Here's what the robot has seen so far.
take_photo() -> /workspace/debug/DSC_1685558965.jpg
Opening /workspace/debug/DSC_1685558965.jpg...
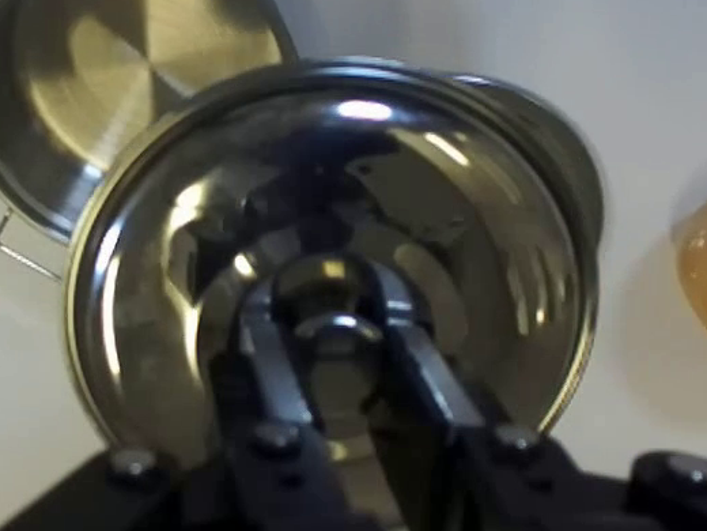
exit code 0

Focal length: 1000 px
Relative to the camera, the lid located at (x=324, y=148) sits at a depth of 19 centimetres.
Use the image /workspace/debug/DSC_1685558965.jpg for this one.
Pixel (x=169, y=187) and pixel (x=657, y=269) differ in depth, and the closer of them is pixel (x=169, y=187).
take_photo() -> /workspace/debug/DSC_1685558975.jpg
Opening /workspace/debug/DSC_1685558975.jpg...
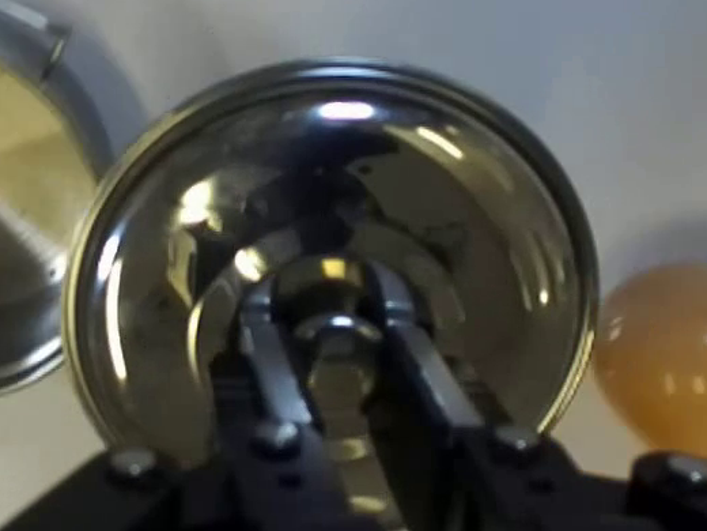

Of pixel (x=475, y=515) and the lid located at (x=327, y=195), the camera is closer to pixel (x=475, y=515).
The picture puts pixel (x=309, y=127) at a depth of 18 centimetres.
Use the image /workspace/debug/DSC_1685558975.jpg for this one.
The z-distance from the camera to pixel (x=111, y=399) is 19 centimetres.
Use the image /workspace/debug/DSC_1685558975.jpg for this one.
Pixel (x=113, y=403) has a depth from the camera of 19 centimetres.
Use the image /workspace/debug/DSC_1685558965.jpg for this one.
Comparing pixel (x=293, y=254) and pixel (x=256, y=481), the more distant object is pixel (x=293, y=254).
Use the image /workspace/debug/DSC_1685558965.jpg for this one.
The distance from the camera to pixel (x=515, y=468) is 13 centimetres.
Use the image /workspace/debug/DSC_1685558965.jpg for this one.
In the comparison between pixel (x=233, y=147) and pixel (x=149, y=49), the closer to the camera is pixel (x=233, y=147).
